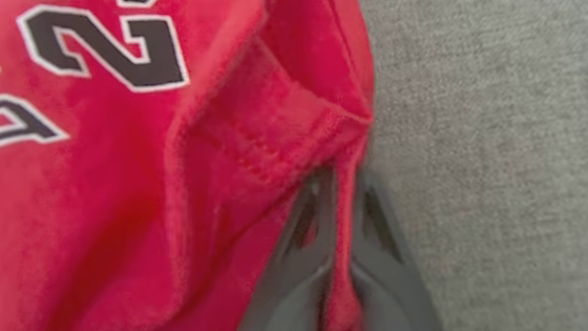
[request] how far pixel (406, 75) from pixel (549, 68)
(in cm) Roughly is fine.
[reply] 3 centimetres
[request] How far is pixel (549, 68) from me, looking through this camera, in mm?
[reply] 92 millimetres
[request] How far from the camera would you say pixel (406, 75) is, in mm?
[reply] 101 millimetres
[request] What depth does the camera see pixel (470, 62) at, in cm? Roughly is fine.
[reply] 10 centimetres
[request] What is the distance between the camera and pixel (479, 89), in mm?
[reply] 95 millimetres
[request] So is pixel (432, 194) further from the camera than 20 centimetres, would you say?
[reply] no
